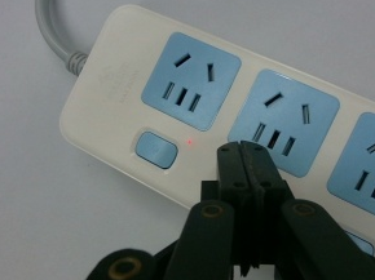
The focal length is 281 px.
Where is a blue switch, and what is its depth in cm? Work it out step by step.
Position in the image: (156, 150)
Endpoints: (137, 140), (175, 160)
Size in the image = sqrt((175 - 137)**2 + (160 - 140)**2) = 43 px
Physical size ~ 1.9 cm
Distance from the camera = focal length * physical size / size in the image = 281 * 1.9 / 43 = 12.4 cm
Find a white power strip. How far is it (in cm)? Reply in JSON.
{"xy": [118, 88], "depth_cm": 12.3}
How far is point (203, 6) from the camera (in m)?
0.153
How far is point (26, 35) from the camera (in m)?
0.169
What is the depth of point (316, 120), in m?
0.107
